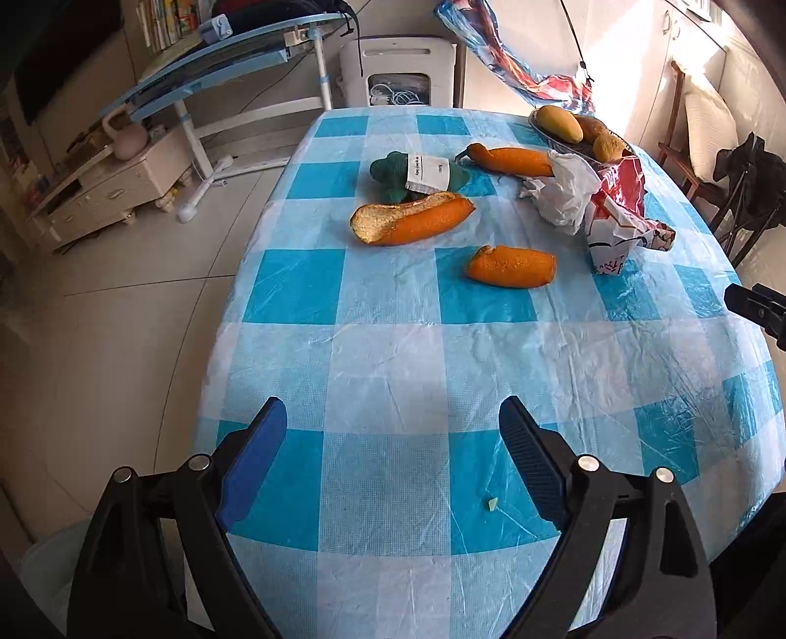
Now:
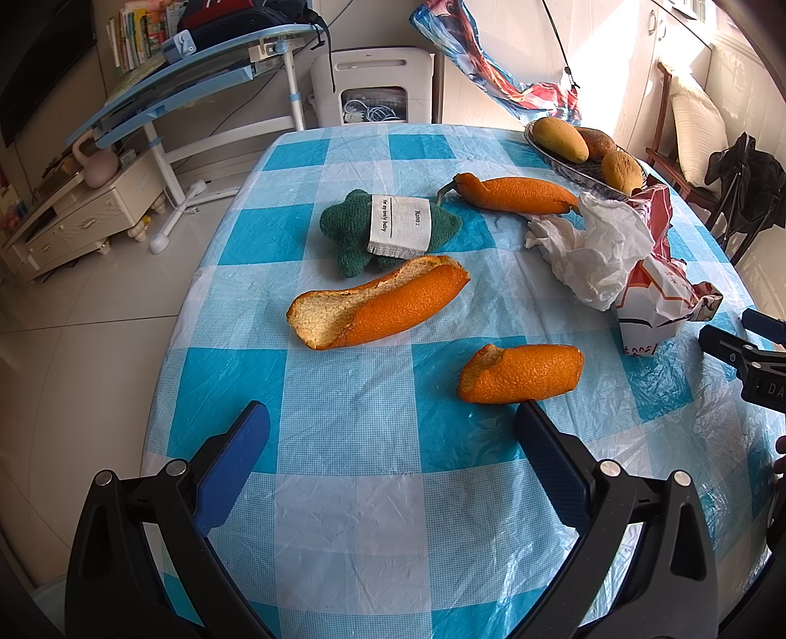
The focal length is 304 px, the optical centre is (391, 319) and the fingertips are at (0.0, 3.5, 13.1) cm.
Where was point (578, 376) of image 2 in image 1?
[552, 272]
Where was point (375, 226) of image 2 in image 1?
[411, 171]
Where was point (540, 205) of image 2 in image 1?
[532, 169]
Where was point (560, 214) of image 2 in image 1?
[548, 176]
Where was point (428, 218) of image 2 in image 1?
[447, 170]
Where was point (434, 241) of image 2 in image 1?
[451, 185]
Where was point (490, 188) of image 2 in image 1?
[494, 155]
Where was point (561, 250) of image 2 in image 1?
[539, 191]
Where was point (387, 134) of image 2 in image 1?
[415, 114]
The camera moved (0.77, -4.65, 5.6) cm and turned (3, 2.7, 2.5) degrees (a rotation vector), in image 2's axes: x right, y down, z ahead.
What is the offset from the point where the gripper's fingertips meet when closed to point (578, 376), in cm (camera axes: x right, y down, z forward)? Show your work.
Match in image 1: (552, 272)
Lens distortion: too large to triangulate
Depth by eye ≈ 10.6 cm
Right of the camera ≈ 7.7 cm
Down from the camera ≈ 2.4 cm
Offset = (right, down, depth) − fingertips = (7.7, 2.4, 10.6) − (0.0, 3.5, 13.1) = (7.7, -1.1, -2.5) cm
Between the fingers? no
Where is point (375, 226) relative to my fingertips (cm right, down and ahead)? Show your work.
Match in image 1: (411, 171)
Lens distortion: too large to triangulate
Depth by eye ≈ 13.9 cm
Right of the camera ≈ -0.7 cm
Down from the camera ≈ -4.4 cm
Offset = (right, down, depth) − fingertips = (-0.7, -4.4, 13.9) − (0.0, 3.5, 13.1) = (-0.7, -7.9, 0.8) cm
Between the fingers? no
